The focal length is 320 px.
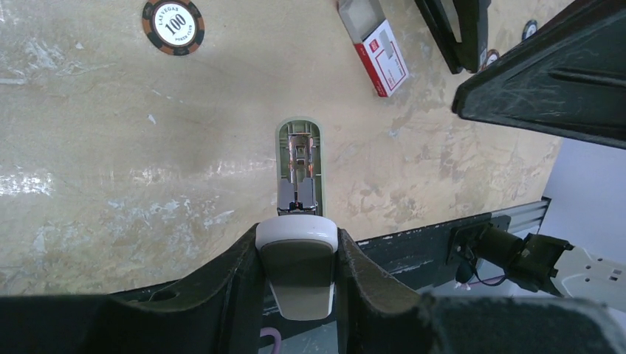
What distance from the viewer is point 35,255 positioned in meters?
0.216

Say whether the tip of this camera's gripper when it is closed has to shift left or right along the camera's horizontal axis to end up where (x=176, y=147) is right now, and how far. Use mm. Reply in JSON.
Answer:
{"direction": "left", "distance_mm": 102}

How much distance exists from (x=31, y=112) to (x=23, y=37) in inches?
1.68

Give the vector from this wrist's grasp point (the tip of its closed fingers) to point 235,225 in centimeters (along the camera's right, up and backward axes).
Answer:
(-6.9, -1.9, -15.0)

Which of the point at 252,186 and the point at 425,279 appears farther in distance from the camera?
the point at 425,279

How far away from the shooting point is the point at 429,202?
18.57 inches

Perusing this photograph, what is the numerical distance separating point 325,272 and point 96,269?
209mm

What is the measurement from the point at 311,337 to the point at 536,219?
0.640 metres

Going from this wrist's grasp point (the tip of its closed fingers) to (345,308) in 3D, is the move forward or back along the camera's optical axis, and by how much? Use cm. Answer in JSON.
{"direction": "back", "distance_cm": 5.3}

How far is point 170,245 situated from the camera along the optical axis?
0.268m

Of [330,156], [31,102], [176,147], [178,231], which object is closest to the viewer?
[31,102]

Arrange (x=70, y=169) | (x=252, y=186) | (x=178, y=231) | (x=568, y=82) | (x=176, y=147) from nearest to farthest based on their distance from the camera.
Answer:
(x=568, y=82)
(x=70, y=169)
(x=176, y=147)
(x=178, y=231)
(x=252, y=186)

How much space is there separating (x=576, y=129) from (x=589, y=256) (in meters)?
0.436

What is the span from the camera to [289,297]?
0.147 m

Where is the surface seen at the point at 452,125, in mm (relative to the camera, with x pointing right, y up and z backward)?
(187, 76, -440)

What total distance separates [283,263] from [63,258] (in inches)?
7.85

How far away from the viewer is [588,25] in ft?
0.371

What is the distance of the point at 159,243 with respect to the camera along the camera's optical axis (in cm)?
26.3

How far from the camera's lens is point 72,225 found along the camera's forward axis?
0.731 feet

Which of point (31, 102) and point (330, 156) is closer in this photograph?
point (31, 102)

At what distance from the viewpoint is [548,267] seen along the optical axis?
467 millimetres

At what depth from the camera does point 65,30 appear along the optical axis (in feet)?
0.617

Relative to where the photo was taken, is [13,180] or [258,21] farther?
[258,21]

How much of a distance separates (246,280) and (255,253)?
0.65 inches

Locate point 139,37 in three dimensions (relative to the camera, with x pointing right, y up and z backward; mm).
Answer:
(-119, 95, -209)

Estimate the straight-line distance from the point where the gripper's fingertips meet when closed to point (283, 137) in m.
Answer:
0.064

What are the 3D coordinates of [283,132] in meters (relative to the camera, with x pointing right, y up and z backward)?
(-0.021, 0.028, -0.188)
